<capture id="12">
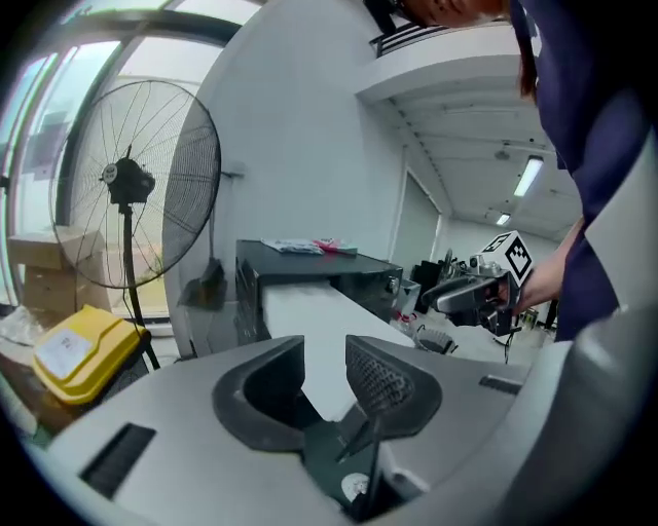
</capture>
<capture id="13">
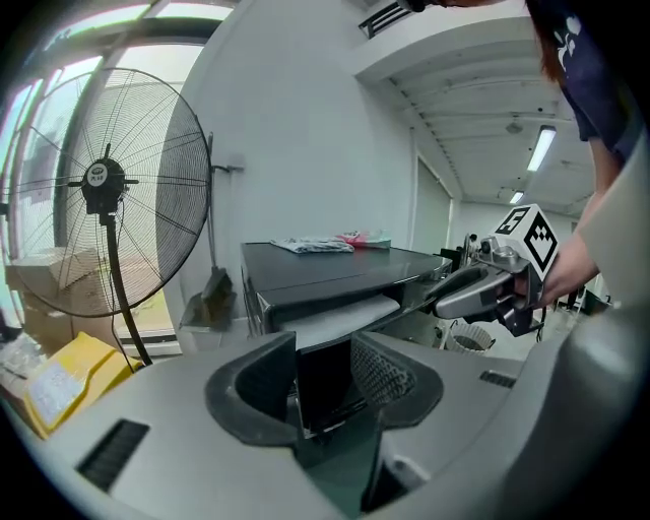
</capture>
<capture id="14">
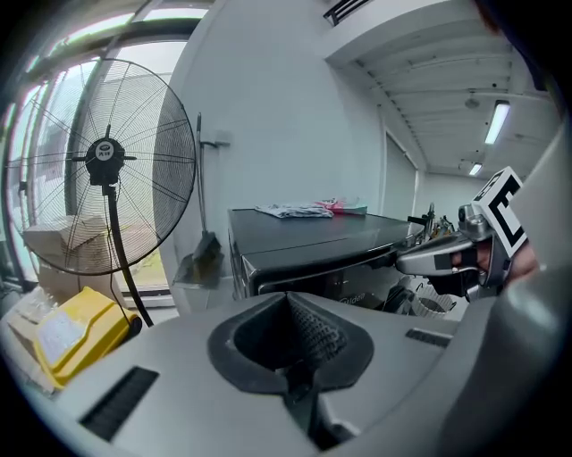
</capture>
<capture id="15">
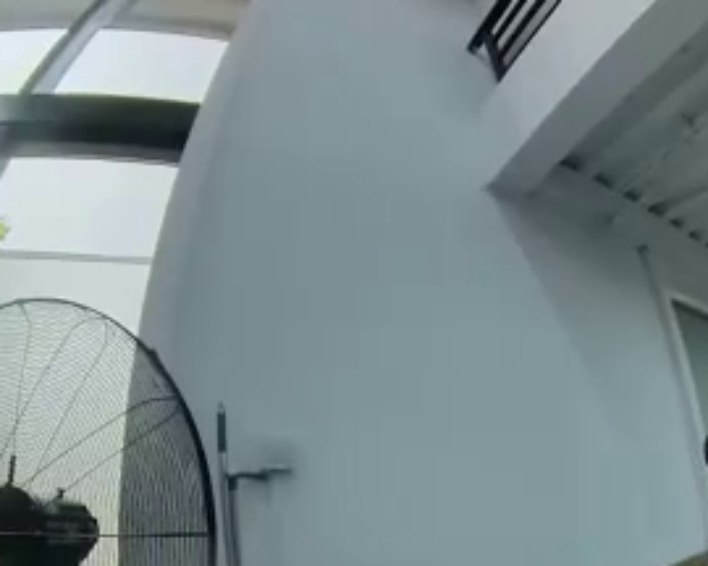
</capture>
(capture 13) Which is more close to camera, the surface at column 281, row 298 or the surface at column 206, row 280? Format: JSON {"answer": "surface at column 281, row 298"}
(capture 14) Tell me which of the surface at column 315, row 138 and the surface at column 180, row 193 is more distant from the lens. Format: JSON {"answer": "surface at column 315, row 138"}
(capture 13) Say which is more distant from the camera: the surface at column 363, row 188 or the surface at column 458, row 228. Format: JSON {"answer": "surface at column 458, row 228"}
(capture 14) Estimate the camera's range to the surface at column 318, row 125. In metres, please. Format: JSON {"answer_m": 0.928}
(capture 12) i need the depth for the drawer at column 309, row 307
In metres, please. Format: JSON {"answer_m": 0.277}
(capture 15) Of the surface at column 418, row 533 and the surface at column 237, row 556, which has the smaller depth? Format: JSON {"answer": "surface at column 237, row 556"}
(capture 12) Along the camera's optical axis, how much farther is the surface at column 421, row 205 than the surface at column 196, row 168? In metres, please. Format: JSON {"answer_m": 2.149}
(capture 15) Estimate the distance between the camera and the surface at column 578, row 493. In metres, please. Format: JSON {"answer_m": 1.083}
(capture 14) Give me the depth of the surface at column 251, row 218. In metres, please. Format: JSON {"answer_m": 0.326}
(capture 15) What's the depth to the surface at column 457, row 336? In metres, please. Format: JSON {"answer_m": 1.302}
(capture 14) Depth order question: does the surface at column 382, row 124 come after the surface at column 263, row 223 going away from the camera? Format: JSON {"answer": true}
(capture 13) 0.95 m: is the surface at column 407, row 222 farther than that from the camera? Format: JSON {"answer": true}
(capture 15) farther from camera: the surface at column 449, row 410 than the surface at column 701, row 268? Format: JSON {"answer": false}
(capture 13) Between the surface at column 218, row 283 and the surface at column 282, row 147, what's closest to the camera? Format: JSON {"answer": "surface at column 218, row 283"}
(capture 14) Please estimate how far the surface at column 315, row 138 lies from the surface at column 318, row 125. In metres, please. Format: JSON {"answer_m": 0.132}
